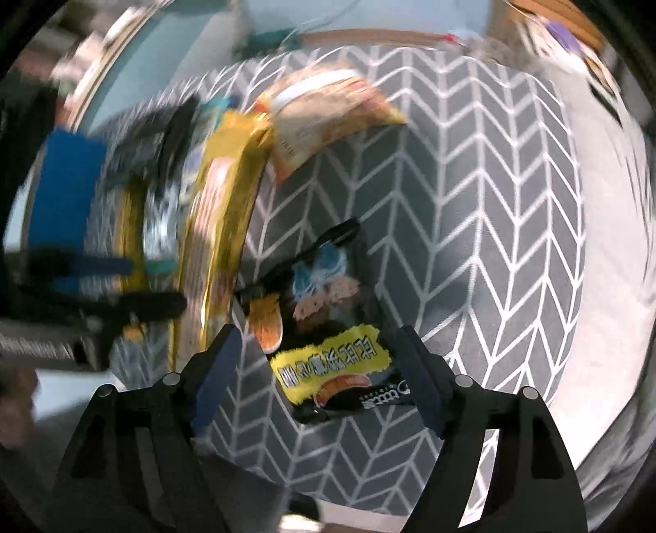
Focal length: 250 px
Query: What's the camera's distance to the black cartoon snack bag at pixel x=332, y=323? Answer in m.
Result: I'd estimate 0.158 m.
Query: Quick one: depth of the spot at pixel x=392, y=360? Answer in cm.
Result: Roughly 14.8 cm.
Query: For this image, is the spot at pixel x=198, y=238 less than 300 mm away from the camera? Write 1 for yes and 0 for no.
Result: 1
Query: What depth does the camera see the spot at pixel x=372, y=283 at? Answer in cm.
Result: It's about 16.6 cm away.
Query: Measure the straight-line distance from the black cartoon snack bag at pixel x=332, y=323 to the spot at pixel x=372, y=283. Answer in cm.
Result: They're about 3.8 cm apart.
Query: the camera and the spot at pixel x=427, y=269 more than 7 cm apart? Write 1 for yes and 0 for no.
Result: 1
